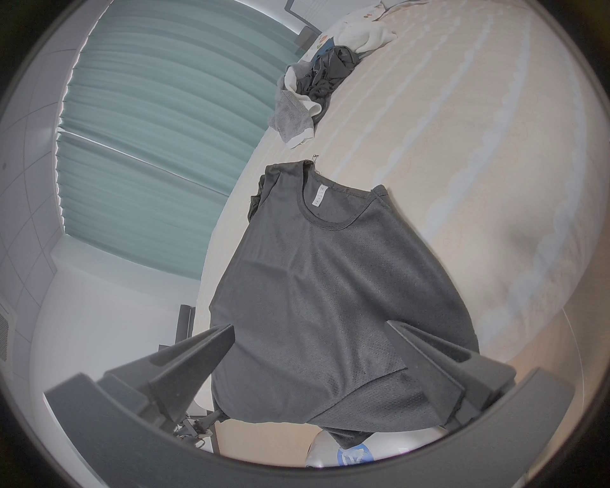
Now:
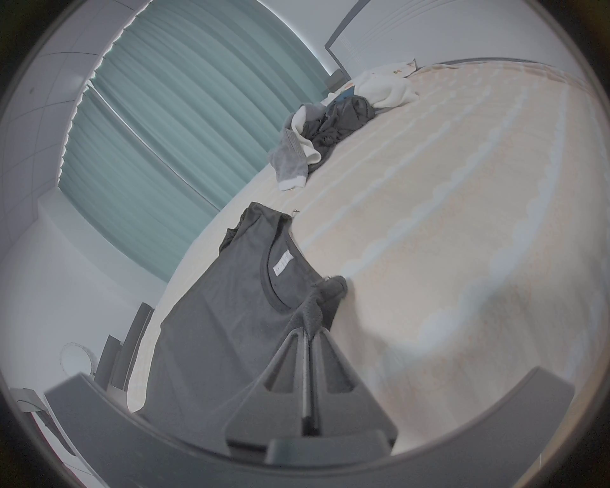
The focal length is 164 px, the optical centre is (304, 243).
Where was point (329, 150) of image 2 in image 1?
[326, 100]
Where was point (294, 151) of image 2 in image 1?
[295, 108]
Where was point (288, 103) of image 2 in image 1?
[266, 74]
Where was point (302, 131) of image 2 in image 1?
[296, 89]
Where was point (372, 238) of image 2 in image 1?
[391, 148]
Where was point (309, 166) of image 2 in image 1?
[312, 118]
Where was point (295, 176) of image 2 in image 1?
[302, 130]
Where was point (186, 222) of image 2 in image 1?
[200, 217]
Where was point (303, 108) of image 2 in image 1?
[291, 68]
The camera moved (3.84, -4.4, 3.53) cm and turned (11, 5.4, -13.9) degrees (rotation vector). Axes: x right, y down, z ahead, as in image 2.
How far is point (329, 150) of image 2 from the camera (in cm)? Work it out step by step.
Same point in image 1: (326, 100)
Lens distortion: too large to triangulate
Estimated depth ≈ 36.6 cm
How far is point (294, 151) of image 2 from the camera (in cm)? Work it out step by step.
Same point in image 1: (295, 108)
Lens distortion: too large to triangulate
Estimated depth ≈ 33.4 cm
